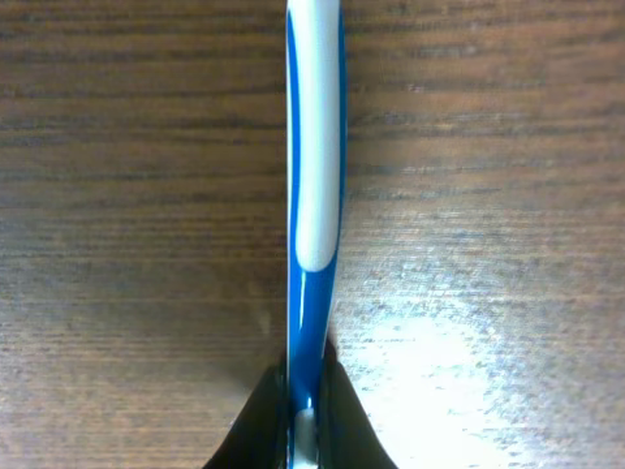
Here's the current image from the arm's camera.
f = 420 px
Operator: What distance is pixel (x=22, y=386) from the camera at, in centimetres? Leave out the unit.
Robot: 10
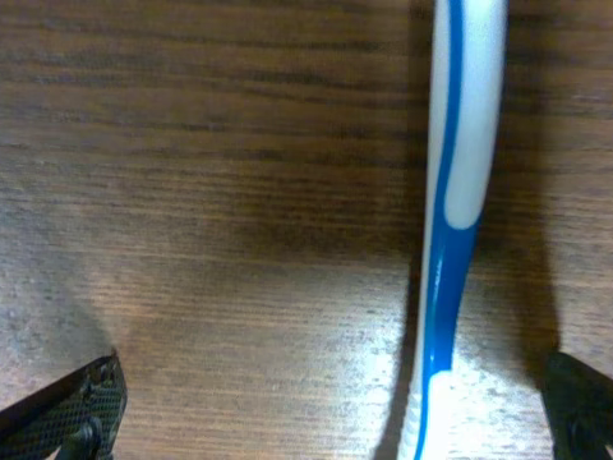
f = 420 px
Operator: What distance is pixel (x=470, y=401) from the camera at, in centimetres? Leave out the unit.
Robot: 10
